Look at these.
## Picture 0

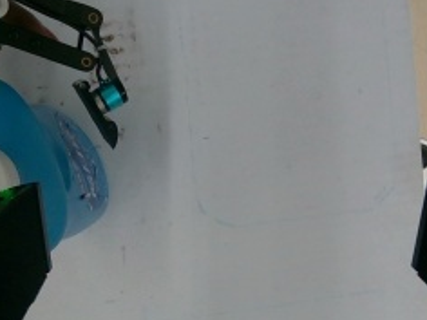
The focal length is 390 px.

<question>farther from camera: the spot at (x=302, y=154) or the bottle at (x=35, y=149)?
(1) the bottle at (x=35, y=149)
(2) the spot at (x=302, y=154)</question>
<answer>2</answer>
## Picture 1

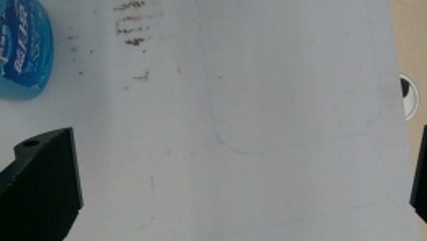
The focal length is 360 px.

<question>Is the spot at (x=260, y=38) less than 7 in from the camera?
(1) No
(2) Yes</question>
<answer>1</answer>
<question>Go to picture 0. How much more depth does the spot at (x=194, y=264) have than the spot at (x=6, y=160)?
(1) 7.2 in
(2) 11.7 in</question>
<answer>1</answer>
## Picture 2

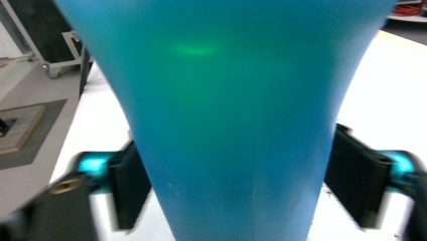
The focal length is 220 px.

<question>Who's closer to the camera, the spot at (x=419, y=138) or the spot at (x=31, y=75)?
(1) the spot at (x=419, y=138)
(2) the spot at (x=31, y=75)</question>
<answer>1</answer>
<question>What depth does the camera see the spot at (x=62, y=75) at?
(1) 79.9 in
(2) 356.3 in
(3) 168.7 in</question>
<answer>1</answer>
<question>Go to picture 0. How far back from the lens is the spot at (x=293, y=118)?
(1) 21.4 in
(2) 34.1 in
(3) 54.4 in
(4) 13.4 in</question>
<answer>4</answer>
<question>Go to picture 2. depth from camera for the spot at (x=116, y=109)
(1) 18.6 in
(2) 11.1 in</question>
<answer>2</answer>
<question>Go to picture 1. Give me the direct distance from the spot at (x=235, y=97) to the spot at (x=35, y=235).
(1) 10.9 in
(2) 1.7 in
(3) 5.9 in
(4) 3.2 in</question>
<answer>1</answer>
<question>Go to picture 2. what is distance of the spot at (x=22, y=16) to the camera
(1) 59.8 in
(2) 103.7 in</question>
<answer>1</answer>
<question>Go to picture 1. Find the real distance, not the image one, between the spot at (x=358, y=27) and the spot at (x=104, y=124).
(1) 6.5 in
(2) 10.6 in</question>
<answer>2</answer>
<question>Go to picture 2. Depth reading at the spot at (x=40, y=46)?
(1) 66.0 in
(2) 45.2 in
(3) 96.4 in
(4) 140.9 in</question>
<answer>1</answer>
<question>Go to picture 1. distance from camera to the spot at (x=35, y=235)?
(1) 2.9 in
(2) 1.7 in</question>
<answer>1</answer>
